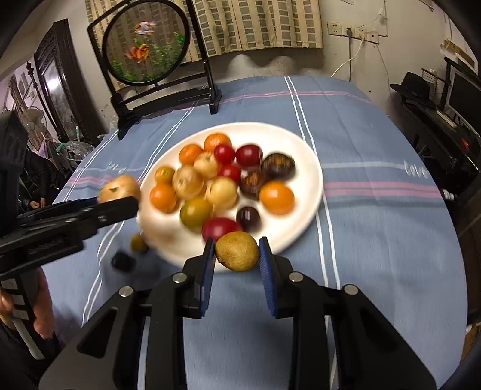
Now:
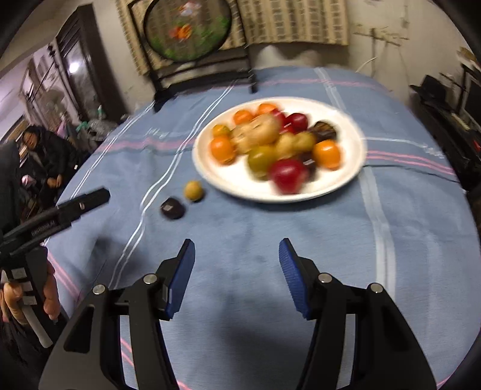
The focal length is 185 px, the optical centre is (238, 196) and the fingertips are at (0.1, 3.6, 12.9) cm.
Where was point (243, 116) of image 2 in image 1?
[188, 152]
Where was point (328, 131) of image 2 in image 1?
[281, 166]
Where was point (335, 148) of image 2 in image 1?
[284, 190]
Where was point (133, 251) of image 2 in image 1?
[94, 301]
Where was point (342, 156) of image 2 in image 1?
[293, 198]
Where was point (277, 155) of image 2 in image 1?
[211, 210]
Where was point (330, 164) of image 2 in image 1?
[278, 209]
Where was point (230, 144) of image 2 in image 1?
[171, 190]
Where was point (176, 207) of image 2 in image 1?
[123, 260]
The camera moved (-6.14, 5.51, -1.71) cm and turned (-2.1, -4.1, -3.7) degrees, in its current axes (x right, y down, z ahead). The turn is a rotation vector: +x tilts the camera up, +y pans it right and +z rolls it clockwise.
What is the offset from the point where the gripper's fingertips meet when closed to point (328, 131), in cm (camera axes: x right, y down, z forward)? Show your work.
Match in image 1: (281, 166)
Lens distortion: too large to triangulate
Estimated depth ~ 24.4 cm
Right of the camera ~ 13.6 cm
Down from the camera ~ -9.8 cm
From the fingertips = (right, down, depth) - fingertips = (13.6, -9.8, 24.4) - (0.1, 3.6, 12.9) = (13.5, -13.4, 11.5) cm
Between the fingers? no
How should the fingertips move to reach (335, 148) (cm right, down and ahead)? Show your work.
Match in image 1: (284, 190)
Lens distortion: too large to triangulate
Estimated depth ~ 20.6 cm
Right of the camera ~ 12.4 cm
Down from the camera ~ -6.0 cm
From the fingertips = (right, down, depth) - fingertips = (12.4, -6.0, 20.6) - (0.1, 3.6, 12.9) = (12.3, -9.6, 7.7) cm
Between the fingers? no
